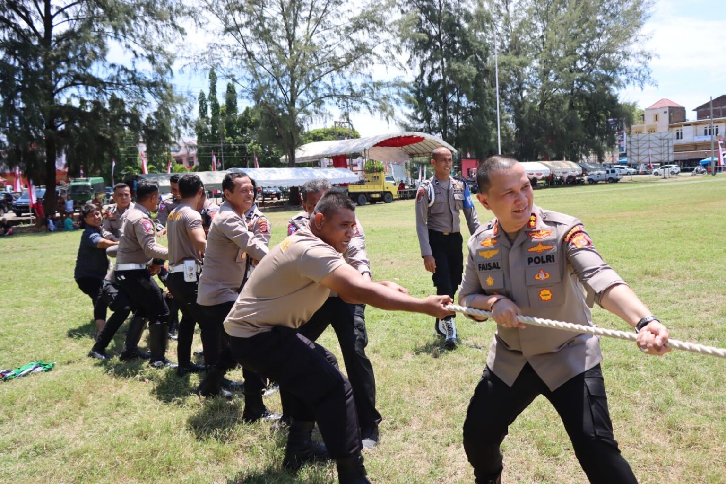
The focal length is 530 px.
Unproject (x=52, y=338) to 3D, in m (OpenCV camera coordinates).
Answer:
(-4.27, 1.33, 7.29)

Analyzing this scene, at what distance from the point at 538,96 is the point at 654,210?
1513 inches

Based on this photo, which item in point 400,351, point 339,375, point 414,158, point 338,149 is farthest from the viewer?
point 414,158

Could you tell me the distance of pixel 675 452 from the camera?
138 inches

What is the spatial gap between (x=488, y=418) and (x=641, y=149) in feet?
261

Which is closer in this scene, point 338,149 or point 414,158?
point 338,149

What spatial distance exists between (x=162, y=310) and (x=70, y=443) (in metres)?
1.90

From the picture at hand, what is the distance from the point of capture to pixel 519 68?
5316 cm

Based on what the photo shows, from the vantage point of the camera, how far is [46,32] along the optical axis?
28.5 m

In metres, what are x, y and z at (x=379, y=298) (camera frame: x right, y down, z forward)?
(0.08, 0.28, 2.69)

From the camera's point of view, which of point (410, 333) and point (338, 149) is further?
point (338, 149)

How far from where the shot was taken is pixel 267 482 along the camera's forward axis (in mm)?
3494

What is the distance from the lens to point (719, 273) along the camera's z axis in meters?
8.50

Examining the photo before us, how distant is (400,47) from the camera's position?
137 feet

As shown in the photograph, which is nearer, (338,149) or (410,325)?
(410,325)

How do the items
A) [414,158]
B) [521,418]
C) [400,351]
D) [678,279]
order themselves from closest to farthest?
[521,418]
[400,351]
[678,279]
[414,158]

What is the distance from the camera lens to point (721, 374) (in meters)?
4.67

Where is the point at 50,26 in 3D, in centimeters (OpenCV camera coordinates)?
(-1681, -1156, 2856)

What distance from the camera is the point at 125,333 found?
7.57 metres

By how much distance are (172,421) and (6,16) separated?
101ft

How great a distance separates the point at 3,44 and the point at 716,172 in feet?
218

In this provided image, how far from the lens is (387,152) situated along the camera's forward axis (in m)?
43.5

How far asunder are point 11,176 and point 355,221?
127ft
